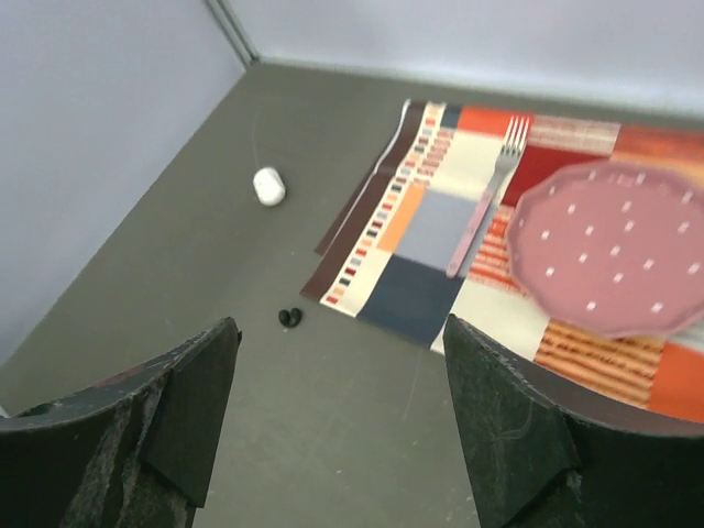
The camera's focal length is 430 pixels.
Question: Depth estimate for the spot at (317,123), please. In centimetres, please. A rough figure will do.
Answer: Roughly 67 centimetres.

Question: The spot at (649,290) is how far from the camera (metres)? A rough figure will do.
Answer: About 0.39 metres.

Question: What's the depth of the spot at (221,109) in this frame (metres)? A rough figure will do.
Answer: Around 0.78 metres.

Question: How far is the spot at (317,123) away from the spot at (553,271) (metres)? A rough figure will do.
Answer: Straight line: 0.42 metres.

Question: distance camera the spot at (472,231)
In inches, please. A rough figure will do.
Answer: That's 19 inches.

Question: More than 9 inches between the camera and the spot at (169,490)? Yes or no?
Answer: No.

